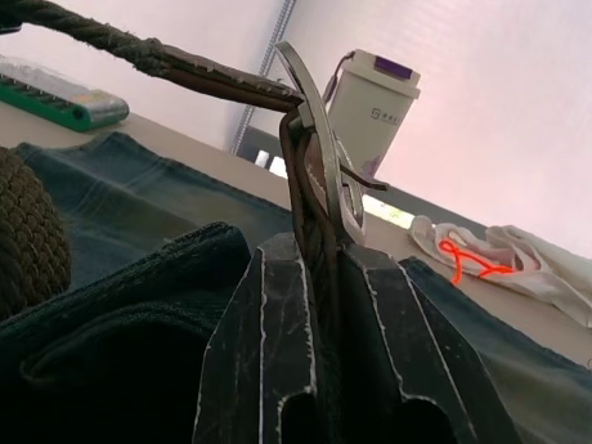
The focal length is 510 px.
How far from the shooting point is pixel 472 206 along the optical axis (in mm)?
811

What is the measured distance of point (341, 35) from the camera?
812 millimetres

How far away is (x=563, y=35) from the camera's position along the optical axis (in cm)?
76.0

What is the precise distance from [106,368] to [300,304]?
0.049 meters

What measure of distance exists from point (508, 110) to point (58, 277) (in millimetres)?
789

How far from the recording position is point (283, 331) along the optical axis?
66 mm

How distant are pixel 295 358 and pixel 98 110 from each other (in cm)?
55.9

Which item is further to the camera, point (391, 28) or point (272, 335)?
point (391, 28)

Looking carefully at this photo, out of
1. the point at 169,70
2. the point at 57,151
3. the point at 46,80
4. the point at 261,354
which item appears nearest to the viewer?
the point at 261,354

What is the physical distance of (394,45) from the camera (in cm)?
80.3

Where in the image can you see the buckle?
(315, 152)

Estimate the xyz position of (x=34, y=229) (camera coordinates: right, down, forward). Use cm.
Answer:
(-6.9, 0.2, 13.1)

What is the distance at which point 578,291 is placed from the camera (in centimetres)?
59.0

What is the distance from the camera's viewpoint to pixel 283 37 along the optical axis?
822mm

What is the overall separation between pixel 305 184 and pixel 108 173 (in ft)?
1.199

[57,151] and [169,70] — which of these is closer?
[169,70]

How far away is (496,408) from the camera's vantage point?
0.062 metres

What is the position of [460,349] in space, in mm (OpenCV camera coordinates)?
(22, 17, 69)
